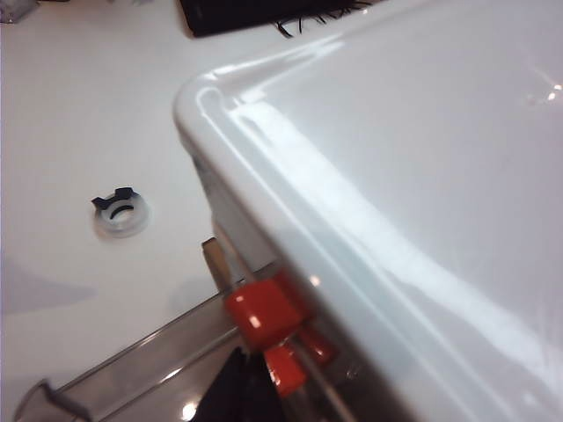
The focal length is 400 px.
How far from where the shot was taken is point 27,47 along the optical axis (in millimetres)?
637

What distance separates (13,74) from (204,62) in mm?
285

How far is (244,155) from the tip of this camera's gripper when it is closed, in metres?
0.05

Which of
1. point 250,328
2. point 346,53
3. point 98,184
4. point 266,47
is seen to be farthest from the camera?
point 266,47

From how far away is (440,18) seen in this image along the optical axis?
138 millimetres

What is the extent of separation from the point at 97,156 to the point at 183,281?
0.21 m

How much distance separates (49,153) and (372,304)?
503 mm

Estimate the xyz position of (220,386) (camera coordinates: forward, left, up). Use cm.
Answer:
(8.4, 1.4, -3.7)

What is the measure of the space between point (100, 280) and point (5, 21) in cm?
60.6

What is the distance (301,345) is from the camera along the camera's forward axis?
11.6 cm

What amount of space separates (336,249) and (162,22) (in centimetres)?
69.3

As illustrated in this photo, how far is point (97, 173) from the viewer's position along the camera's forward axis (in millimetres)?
449

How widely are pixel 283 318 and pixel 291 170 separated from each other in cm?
3.7

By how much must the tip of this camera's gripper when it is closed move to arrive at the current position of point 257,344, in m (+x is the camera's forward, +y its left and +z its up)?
(0.003, -0.002, 0.004)

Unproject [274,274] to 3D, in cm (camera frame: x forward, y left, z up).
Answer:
(10.5, 0.3, -1.7)

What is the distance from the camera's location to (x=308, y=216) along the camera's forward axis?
8.8 centimetres

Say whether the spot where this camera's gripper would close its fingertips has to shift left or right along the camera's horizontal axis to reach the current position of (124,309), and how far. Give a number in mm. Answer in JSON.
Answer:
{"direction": "left", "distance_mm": 129}

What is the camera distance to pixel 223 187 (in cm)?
9.9

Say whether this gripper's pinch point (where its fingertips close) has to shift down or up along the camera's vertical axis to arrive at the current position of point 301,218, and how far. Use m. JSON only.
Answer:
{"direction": "up", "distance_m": 0.035}

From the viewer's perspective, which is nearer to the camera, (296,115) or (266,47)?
(296,115)

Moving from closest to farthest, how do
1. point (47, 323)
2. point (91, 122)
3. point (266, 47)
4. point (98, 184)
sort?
point (47, 323) < point (98, 184) < point (91, 122) < point (266, 47)

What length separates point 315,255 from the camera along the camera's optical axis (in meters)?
0.08

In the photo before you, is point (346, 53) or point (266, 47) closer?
point (346, 53)

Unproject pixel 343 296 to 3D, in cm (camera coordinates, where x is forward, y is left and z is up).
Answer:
(7.7, -1.1, -1.7)

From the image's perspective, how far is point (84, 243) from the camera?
38.9 centimetres

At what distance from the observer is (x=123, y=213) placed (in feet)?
1.34
